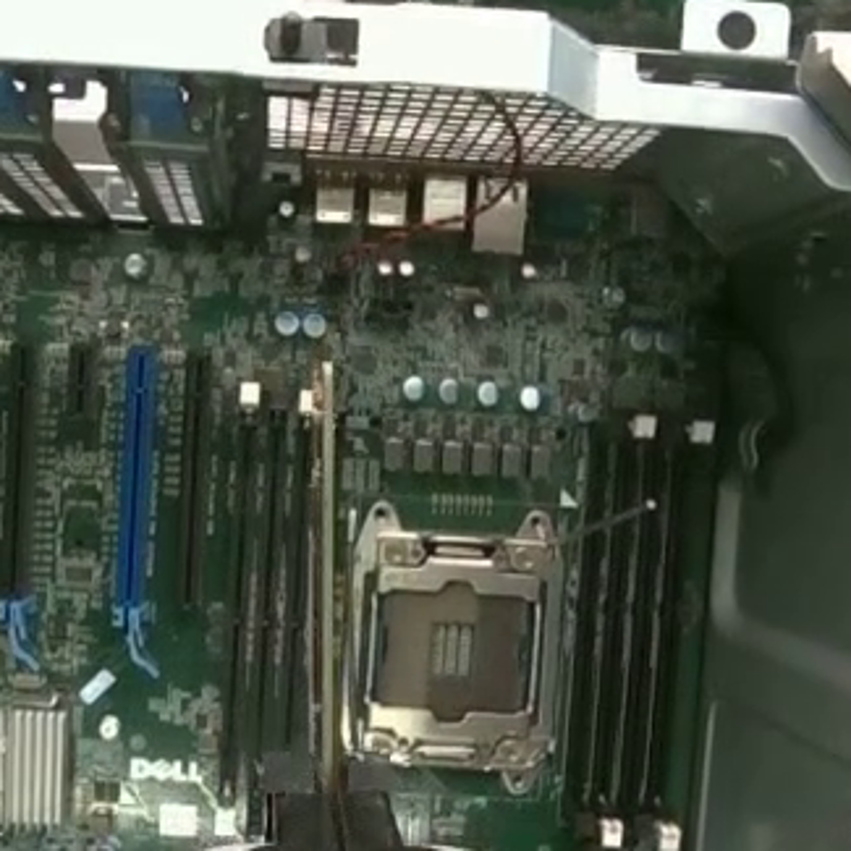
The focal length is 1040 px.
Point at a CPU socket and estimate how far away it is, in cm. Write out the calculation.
Position in the image: (451, 608)
Opposite edges: (448, 765), (460, 535)
Apparent span = √((460 - 448)² + (765 - 535)²) = 230 px
Physical span ≈ 8.3 cm
Distance from the camera = focal length · physical span / apparent span = 1040 · 8.3 / 230 = 37.5 cm
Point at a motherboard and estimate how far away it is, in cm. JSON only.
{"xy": [218, 511], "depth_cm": 37.0}
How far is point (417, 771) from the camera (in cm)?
37.4
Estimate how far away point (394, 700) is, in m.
0.369
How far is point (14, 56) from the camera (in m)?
0.214
